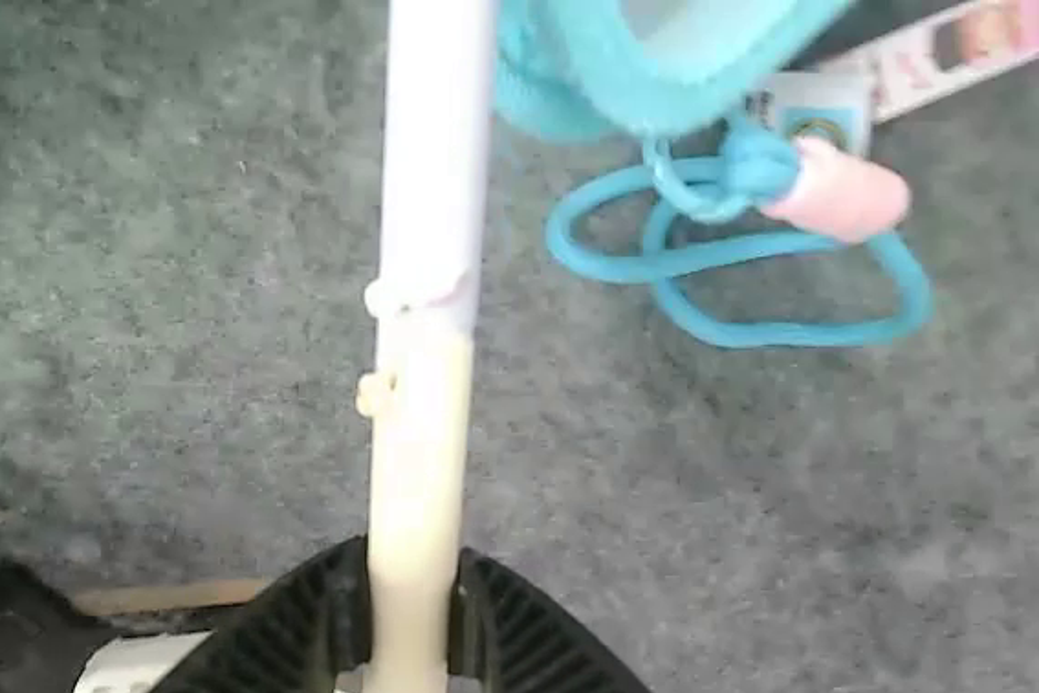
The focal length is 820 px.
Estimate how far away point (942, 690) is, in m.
0.253
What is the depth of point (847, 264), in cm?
20.4
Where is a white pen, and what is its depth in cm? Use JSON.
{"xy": [431, 274], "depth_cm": 10.8}
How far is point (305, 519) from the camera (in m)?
0.226
